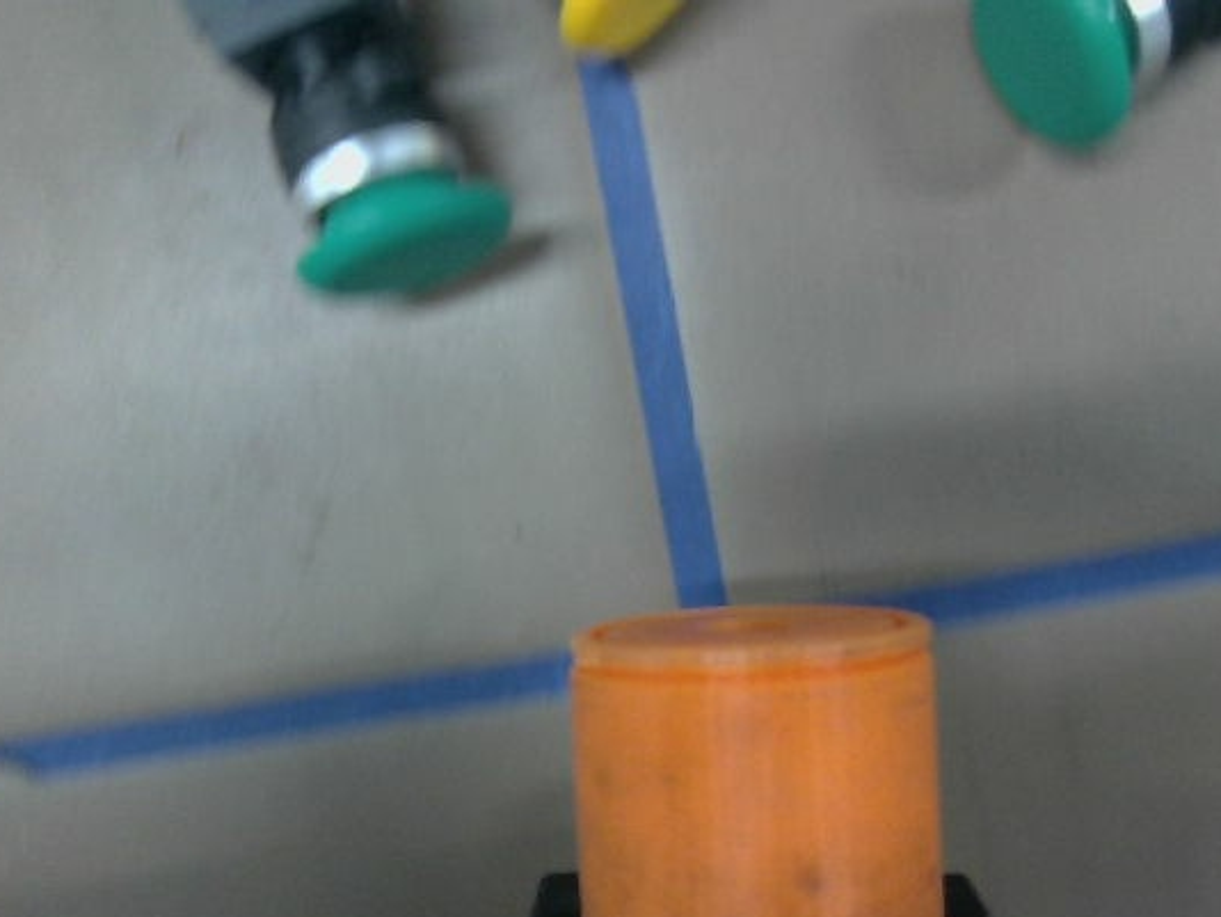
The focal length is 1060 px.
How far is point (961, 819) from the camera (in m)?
0.228
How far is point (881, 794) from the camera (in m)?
0.121
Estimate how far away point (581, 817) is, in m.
0.130
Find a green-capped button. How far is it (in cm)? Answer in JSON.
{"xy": [417, 229], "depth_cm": 17.3}
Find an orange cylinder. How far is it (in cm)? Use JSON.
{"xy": [762, 824], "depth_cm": 11.7}
